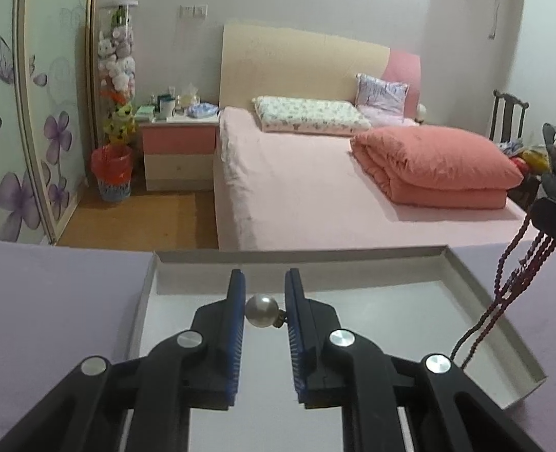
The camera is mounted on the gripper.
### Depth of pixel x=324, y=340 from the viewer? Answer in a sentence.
The distance from the camera to pixel x=324, y=340 is 0.08 metres.

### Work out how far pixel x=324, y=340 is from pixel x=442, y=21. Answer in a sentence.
The actual distance between pixel x=324, y=340 and pixel x=442, y=21 is close to 2.71 metres.

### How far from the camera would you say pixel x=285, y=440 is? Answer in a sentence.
The camera sees pixel x=285, y=440 at a depth of 0.18 metres.

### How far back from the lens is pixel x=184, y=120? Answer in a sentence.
The camera is separated from pixel x=184, y=120 by 1.64 metres.

